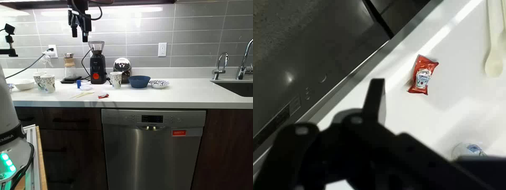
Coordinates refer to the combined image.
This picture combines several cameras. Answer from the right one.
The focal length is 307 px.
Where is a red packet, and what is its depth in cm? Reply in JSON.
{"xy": [423, 75], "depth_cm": 51.8}
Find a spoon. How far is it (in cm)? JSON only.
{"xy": [494, 56], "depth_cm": 54.7}
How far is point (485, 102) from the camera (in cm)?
58.5
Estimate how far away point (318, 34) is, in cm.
116.3
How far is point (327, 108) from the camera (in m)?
0.525
